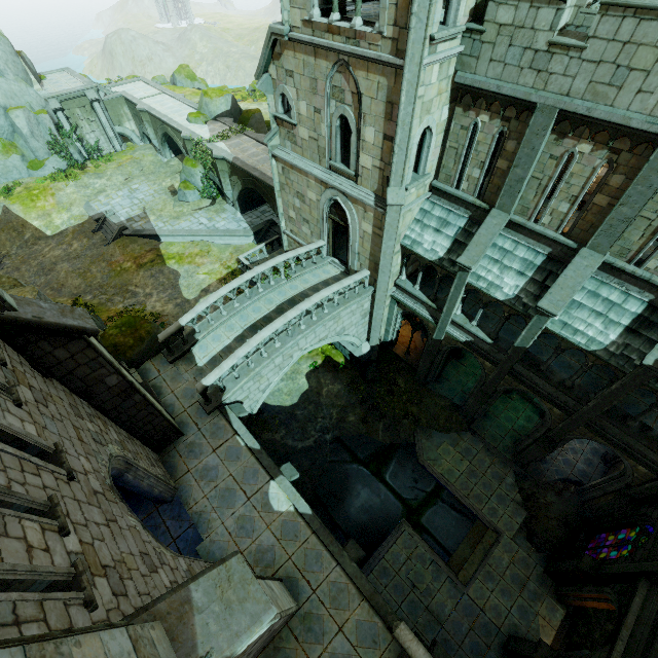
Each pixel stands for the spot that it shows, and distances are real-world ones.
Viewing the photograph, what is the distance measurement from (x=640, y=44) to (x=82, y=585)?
14.2 m

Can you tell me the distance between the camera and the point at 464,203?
13133mm

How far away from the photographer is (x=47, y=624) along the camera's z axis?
3.01m

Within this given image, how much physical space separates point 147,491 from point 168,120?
32546 millimetres

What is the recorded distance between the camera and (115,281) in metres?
26.2

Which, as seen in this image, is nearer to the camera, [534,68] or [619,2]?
[619,2]

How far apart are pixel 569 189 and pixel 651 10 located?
4084 millimetres

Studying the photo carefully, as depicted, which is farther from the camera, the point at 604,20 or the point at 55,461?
the point at 604,20

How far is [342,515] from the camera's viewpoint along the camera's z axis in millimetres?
16156

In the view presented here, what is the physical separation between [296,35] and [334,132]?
126 inches

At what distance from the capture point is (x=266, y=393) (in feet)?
48.8

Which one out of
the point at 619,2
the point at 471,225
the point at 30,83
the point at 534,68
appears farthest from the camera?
the point at 30,83

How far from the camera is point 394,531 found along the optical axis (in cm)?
1556

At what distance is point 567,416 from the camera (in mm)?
13617

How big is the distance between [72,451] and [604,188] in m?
14.6

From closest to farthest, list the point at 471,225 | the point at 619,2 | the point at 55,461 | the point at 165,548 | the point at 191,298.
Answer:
the point at 55,461
the point at 165,548
the point at 619,2
the point at 471,225
the point at 191,298

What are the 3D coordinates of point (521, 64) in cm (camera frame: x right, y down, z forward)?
(546, -750, 932)

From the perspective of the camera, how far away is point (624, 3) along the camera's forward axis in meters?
7.37

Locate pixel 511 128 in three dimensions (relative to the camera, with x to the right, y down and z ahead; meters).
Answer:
(5.85, -6.44, 10.55)

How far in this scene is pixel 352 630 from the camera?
28.6 ft

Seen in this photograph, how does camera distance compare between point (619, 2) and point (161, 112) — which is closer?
point (619, 2)

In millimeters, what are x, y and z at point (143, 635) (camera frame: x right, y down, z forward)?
(-1762, 2913, 3123)

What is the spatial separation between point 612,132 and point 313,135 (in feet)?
33.0
